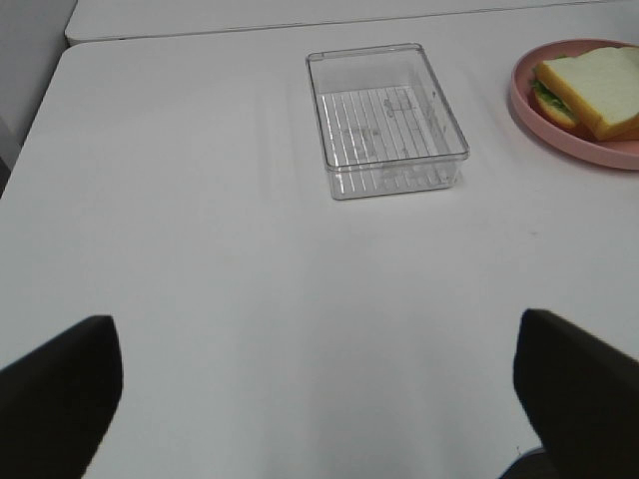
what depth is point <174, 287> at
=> 42.1 centimetres.
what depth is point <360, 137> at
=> 53.9 centimetres.
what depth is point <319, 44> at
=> 66.3 centimetres.
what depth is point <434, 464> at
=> 32.6 centimetres.
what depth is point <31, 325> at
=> 40.2 centimetres.
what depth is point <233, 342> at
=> 38.6 centimetres.
